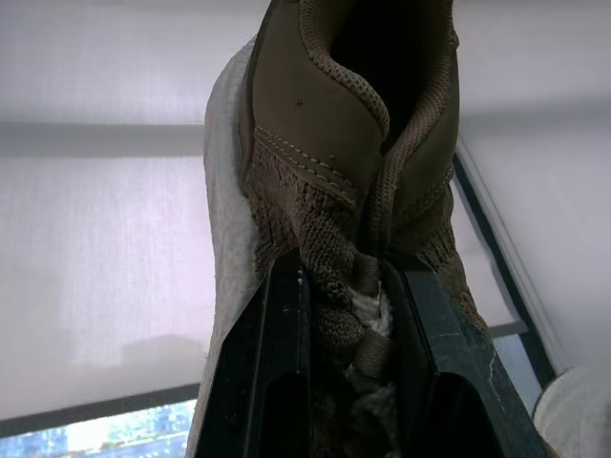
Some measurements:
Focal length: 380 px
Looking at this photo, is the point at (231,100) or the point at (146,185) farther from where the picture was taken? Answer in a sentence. The point at (146,185), it's more distant.
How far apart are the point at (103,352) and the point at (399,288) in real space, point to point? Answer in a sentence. The distance is about 61.9 cm.
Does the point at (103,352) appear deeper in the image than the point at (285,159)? yes
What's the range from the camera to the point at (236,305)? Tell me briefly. Estimated at 9.7 cm.
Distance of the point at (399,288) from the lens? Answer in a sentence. I'd say 7.7 cm.
